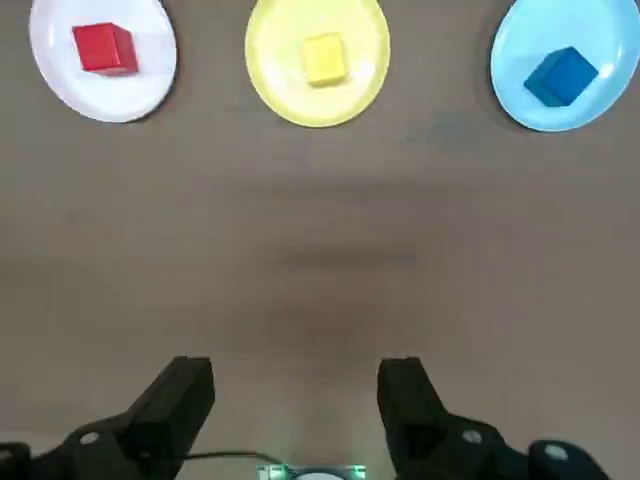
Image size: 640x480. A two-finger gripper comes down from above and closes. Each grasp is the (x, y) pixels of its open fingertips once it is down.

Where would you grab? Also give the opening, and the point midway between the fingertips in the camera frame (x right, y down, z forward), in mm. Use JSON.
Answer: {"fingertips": [[553, 114], [562, 43]], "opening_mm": 86, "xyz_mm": [304, -213, 497]}

